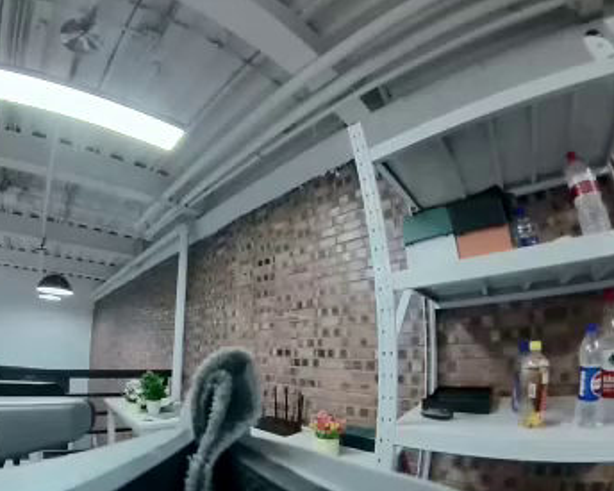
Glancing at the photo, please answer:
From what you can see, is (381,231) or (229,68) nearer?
(381,231)

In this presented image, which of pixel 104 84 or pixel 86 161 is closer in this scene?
pixel 104 84

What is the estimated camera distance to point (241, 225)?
91.61 inches

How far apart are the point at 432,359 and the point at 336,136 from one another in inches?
57.62

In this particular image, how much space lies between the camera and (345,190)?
1.78m

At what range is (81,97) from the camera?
98.7cm

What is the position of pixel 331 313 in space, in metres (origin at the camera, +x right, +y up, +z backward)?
(0.150, -0.388, -1.601)

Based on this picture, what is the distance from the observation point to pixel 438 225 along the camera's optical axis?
31.23 inches

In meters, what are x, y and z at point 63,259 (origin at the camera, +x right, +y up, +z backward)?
(-4.509, -0.093, -3.738)

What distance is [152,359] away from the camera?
278.5 centimetres

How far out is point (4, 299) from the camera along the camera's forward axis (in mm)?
2728

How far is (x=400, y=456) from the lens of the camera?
1.11 meters

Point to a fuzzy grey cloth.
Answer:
(213, 429)

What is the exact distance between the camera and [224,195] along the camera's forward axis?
2.80m

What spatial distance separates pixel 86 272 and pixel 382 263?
213.69 inches

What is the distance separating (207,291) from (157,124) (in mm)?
1612

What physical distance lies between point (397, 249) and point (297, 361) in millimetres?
879

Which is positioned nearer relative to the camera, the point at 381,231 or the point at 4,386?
the point at 4,386
